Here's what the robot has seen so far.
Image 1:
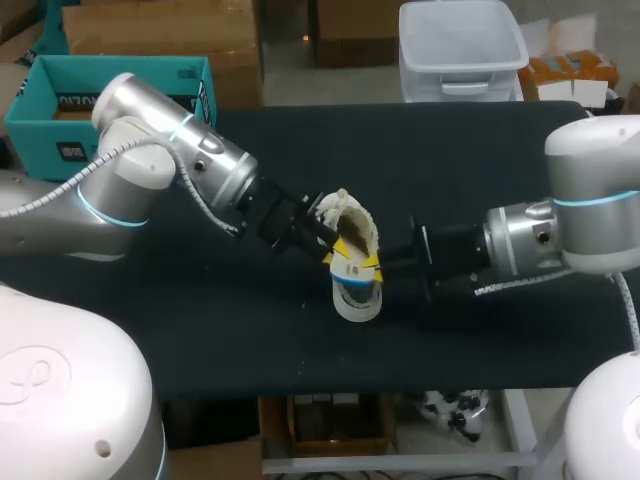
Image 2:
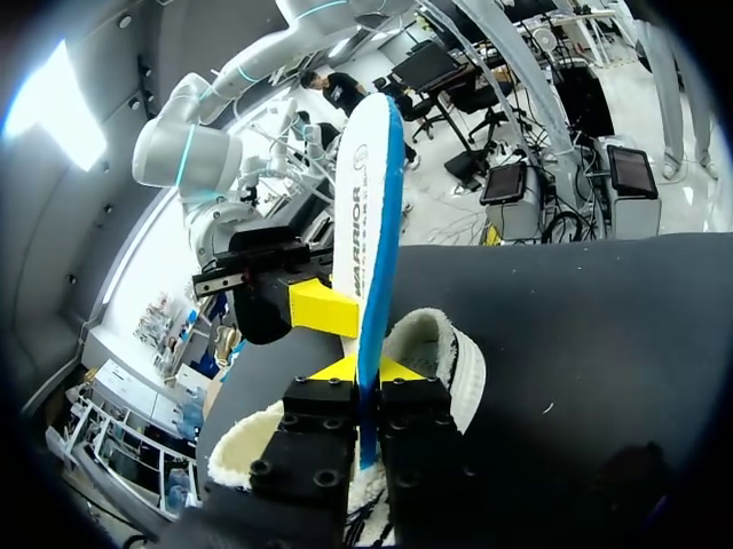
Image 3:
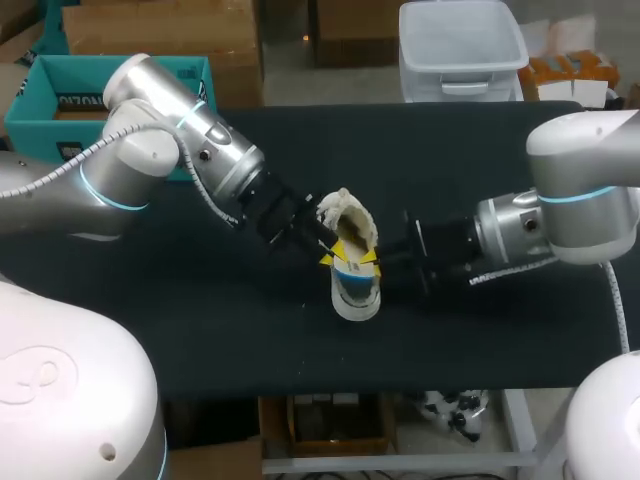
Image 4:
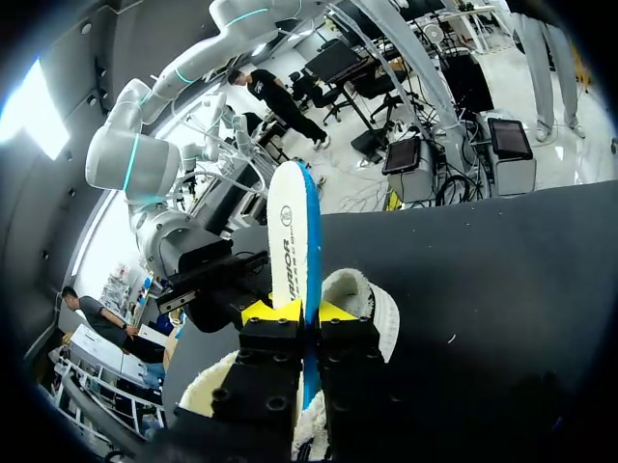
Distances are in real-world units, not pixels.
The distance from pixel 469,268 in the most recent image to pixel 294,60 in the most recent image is 631.1 cm.
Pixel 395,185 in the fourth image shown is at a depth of 94.3 cm.
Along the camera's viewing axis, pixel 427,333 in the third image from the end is 17.0 cm out.
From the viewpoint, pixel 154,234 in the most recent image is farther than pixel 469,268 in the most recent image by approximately 6.4 cm.
